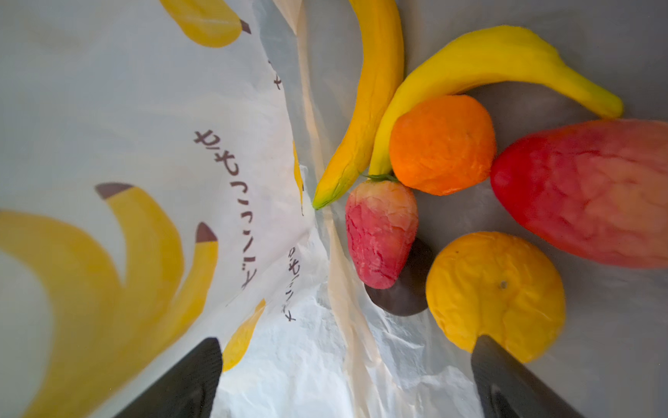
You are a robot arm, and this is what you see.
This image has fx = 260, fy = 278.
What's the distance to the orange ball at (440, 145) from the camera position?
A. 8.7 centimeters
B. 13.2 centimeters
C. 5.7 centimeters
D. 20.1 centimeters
B
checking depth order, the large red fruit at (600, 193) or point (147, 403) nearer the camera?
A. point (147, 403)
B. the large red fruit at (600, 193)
A
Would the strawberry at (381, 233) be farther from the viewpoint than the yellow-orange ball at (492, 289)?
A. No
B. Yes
B
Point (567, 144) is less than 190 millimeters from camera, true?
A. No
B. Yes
B
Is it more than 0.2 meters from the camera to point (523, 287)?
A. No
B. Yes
A
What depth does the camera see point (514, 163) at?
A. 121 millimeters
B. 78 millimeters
A
